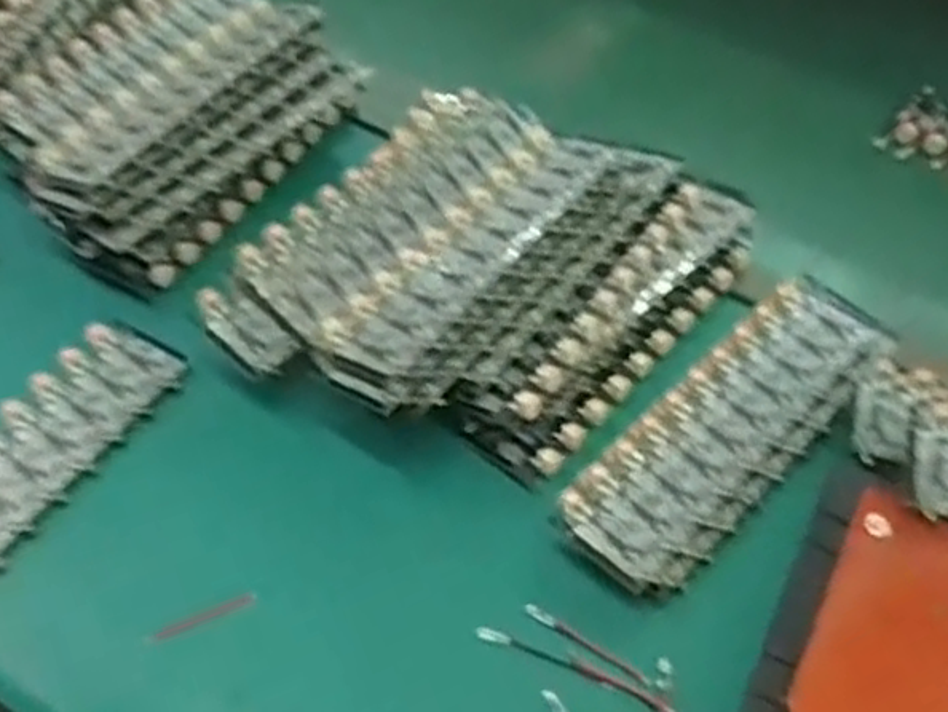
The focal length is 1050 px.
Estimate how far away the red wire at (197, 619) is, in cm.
38.3
